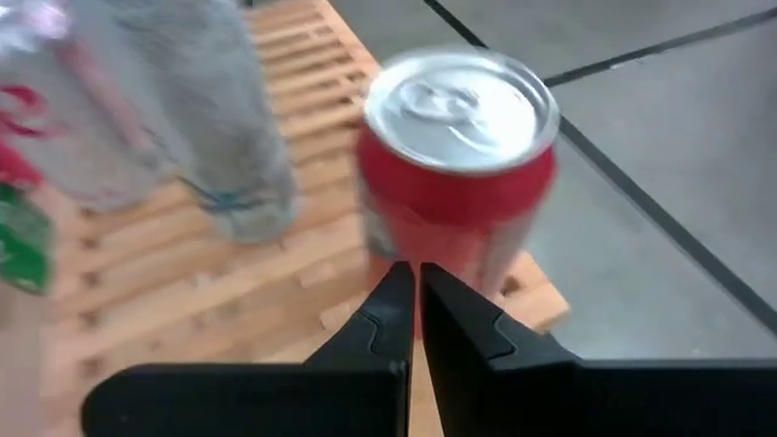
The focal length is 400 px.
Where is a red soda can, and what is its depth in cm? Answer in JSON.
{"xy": [457, 162], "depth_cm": 10.3}
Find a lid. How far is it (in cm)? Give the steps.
Pixel: (463, 111)
Edge pixels: (366, 110), (557, 110)
Apparent size = 557 − 366 = 191 px
Real size ≈ 5.5 cm
Distance = focal length × real size ÷ apparent size = 400 × 5.5 ÷ 191 = 11.5 cm
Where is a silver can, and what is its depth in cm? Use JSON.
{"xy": [77, 137], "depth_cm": 19.9}
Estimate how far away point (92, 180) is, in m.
0.220
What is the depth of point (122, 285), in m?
0.222
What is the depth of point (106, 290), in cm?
22.1
